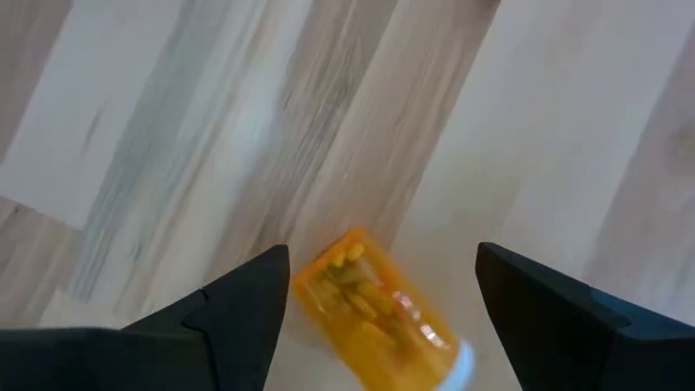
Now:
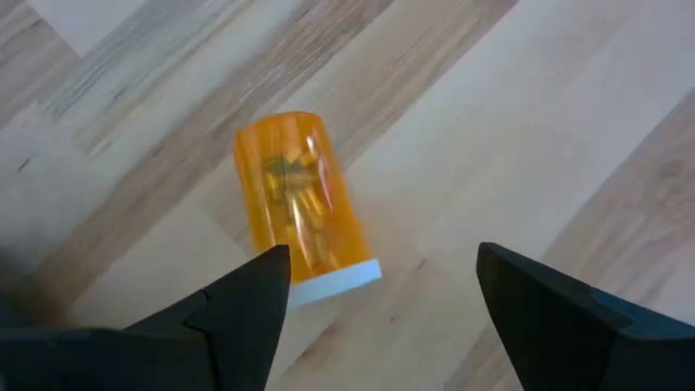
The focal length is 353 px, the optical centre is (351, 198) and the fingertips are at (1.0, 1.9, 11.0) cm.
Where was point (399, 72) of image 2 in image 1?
[405, 130]
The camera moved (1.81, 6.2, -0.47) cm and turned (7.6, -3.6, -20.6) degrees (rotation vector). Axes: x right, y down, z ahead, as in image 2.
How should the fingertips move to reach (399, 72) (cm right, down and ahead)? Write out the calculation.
Match in image 1: (405, 130)
Lens distortion: small
Without the rotation = (405, 130) rotated by (-7.6, 3.6, 20.6) degrees = (439, 203)
Disparity in y = 203 − 72 = 131 px
Pixels from centre = 203 − 198 = 5 px
Depth = (focal length × move down − pixels from centre × move ahead) / disparity = (353 × 6.2 − 5 × (-0.47)) / 131 = (2188.6 − (-2.35)) / 131 = 2190.95 / 131 = 16.7 cm
Right of the camera = (x − centre x) × depth / focal length = (399 − 351) × 16.7 / 353 = 2.3 cm
Down from the camera = (y − centre y) × depth / focal length = (72 − 198) × 16.7 / 353 = -6.0 cm
From the fingertips = (right, down, depth) − fingertips = (2.3, -6.0, 16.7) − (1.0, 1.9, 11.0) = (1.3, -7.9, 5.7) cm
Between the fingers? no
